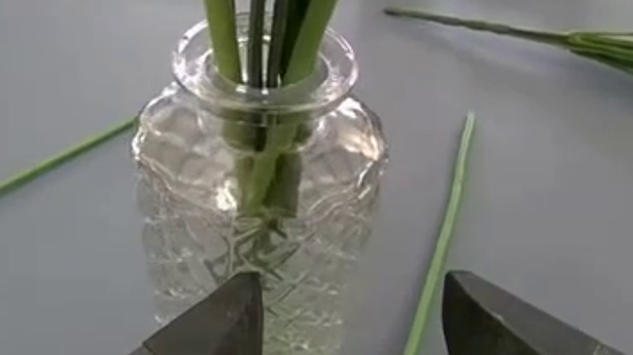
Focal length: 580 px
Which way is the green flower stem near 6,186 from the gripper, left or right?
My answer: left.
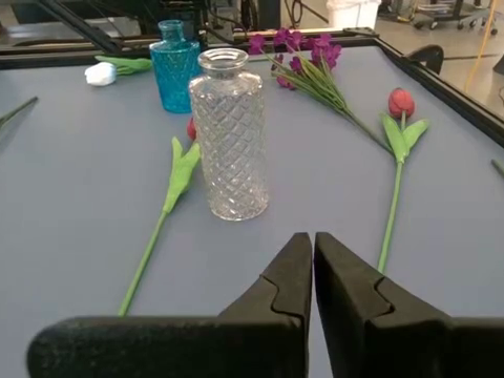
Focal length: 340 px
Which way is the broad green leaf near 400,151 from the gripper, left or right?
My answer: right.
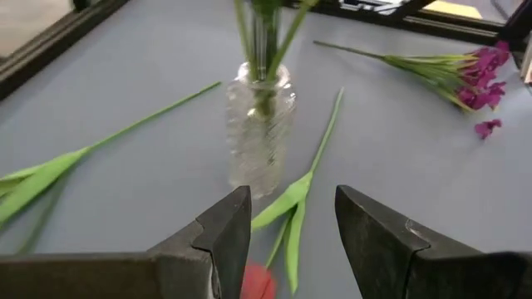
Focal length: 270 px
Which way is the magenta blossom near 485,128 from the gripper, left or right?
My answer: right.
